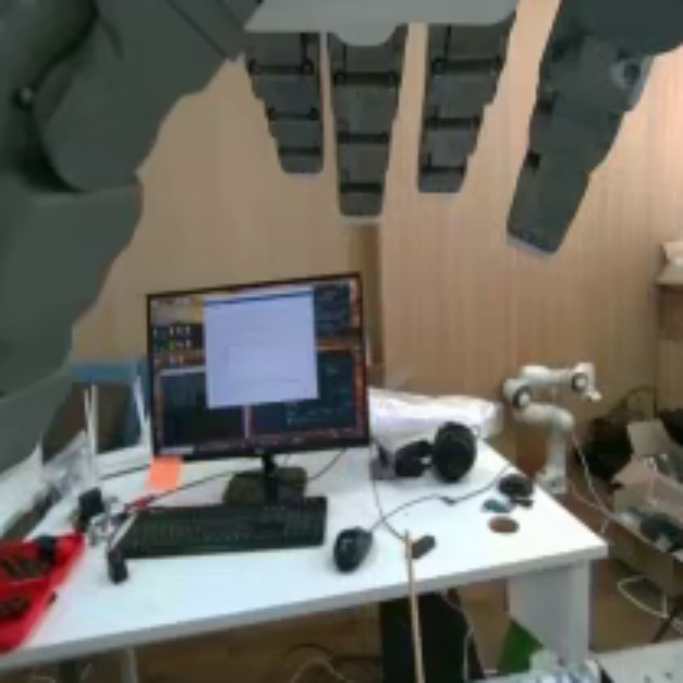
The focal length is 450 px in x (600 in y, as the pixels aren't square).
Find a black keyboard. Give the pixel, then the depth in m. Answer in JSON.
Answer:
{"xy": [220, 531], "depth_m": 0.934}

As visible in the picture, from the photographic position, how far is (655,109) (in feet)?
9.395

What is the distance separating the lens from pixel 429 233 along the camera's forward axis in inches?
103.16

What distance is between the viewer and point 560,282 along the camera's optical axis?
2805mm

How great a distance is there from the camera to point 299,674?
1.654m

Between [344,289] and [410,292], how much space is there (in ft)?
5.164

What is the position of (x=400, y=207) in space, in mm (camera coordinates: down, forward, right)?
(-581, 2586, 338)

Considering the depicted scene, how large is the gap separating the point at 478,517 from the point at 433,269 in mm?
1822

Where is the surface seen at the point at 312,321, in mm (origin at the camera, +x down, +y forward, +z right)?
(-36, 1094, -72)

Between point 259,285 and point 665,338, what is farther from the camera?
point 665,338

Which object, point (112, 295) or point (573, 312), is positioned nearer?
point (112, 295)

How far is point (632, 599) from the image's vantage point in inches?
77.84

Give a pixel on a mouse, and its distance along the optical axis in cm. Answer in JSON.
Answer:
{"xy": [351, 550], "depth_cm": 80.8}

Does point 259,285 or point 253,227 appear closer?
point 259,285

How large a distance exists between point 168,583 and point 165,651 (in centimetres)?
125.6

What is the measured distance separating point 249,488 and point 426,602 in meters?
0.496

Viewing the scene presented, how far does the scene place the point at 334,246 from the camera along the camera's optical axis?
2.672 metres

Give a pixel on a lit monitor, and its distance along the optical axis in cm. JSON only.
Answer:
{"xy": [181, 416], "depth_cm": 109.1}

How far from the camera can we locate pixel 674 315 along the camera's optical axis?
283.4cm

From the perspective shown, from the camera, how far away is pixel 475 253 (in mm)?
2678
